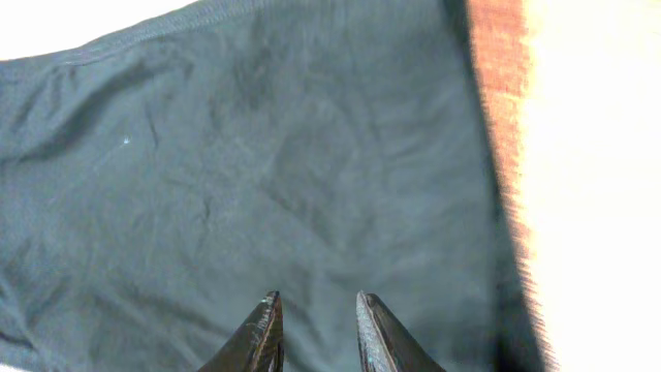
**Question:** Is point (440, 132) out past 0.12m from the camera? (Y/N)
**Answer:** Y

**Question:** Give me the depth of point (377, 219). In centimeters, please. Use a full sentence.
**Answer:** Point (377, 219) lies at roughly 17.7cm from the camera.

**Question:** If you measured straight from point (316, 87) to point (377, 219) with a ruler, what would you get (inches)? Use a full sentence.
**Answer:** The straight-line distance between point (316, 87) and point (377, 219) is 3.2in.

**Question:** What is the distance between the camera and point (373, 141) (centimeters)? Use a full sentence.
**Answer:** The estimated depth of point (373, 141) from the camera is 17.7cm.

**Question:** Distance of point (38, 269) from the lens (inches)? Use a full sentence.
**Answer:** Point (38, 269) lies at roughly 10.4in from the camera.

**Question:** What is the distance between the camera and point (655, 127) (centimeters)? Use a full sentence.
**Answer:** From the viewpoint of this photo, point (655, 127) is 13.0cm away.

